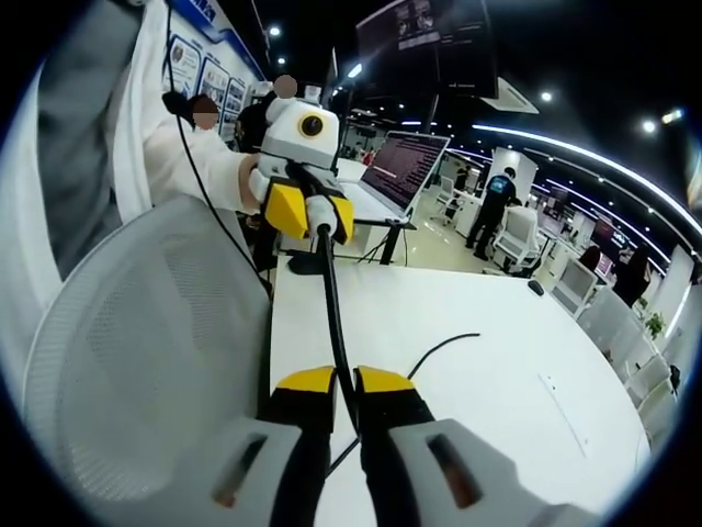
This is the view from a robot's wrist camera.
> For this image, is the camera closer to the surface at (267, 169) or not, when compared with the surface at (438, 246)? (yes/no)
Yes.
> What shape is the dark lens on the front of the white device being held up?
Round
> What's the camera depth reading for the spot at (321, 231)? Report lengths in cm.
14.8 cm.
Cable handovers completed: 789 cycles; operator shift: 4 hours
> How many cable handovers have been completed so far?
789 cycles
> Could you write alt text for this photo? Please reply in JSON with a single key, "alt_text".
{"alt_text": "Fisheye view of two yellow-tipped grippers holding a black cable over a white table in a busy office"}
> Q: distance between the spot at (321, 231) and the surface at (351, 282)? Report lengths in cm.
39.9 cm.
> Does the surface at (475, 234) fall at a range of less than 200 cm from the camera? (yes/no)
No.
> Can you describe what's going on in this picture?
Two grippers with yellow-tipped jaws are holding a dark cord above a white table, and someone's hand is holding the farther one. Behind them is a busy indoor workspace with screens, office chairs and several people. Bright strips of light run across a dark ceiling.
